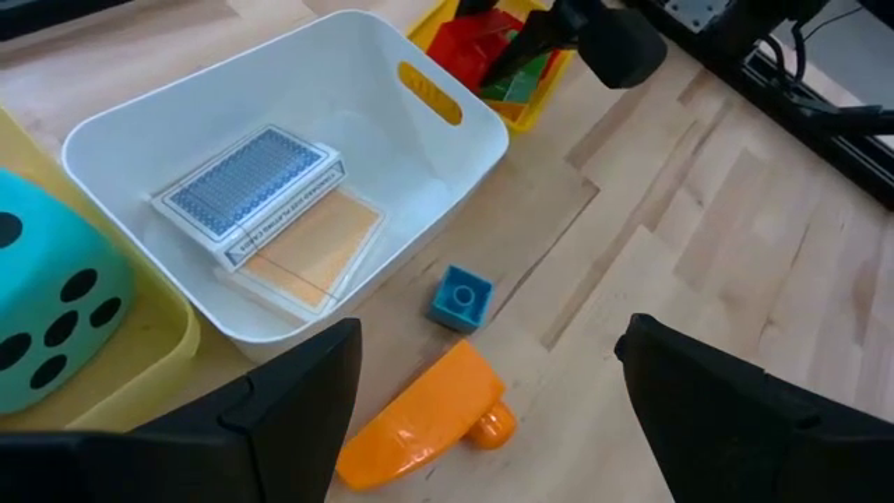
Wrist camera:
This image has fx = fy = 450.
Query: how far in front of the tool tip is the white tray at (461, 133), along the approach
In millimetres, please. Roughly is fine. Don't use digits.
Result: two hundred ten millimetres
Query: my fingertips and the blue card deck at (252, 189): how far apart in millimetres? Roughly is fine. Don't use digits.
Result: one hundred ninety-six millimetres
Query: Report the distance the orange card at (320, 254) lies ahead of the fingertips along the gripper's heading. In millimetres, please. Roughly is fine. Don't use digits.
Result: one hundred fifty-three millimetres
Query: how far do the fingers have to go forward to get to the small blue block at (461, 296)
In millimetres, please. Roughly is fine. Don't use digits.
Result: one hundred sixty-five millimetres
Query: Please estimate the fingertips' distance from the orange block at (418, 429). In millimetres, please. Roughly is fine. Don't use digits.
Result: one hundred forty-two millimetres
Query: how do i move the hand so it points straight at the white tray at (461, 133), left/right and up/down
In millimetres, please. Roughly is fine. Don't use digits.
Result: four millimetres to the left / twenty-nine millimetres up
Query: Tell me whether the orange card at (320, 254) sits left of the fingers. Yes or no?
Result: yes
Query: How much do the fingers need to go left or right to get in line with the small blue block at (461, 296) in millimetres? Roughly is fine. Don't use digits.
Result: four millimetres to the left
